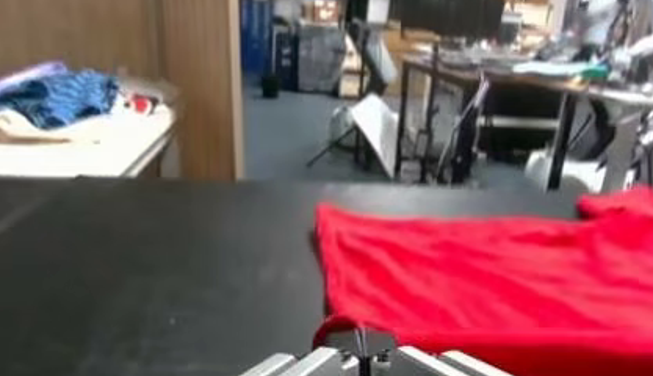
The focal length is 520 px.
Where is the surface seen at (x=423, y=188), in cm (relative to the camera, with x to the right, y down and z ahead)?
(11.7, 0.1, 62.0)

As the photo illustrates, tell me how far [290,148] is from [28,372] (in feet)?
11.882

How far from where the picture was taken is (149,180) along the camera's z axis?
23.43 inches

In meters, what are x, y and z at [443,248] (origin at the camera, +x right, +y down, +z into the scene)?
(0.104, 0.053, 0.452)

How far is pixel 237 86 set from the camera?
100.0 cm

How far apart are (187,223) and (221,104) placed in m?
0.585

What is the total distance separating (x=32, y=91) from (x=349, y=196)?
53.2 centimetres

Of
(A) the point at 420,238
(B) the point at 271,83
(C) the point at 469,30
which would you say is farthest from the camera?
(B) the point at 271,83

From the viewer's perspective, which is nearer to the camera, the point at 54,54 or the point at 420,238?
the point at 420,238

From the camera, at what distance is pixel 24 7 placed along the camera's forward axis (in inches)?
48.19

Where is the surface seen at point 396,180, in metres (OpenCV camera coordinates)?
(0.441, -0.041, 3.227)

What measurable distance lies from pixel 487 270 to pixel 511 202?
199mm

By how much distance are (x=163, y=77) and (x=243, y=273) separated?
42.09 inches

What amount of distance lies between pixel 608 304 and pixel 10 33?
135.6cm

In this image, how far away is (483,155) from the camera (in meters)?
3.892

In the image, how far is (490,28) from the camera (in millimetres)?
3882

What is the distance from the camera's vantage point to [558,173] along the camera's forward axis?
2384 mm

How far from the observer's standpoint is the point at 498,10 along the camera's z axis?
3.839 metres

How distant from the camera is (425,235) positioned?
18.80 inches

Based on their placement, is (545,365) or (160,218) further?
(160,218)

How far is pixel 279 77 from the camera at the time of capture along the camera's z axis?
21.791 feet

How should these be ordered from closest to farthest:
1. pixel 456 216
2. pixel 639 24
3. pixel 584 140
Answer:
pixel 456 216, pixel 639 24, pixel 584 140

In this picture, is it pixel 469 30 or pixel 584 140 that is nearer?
pixel 469 30
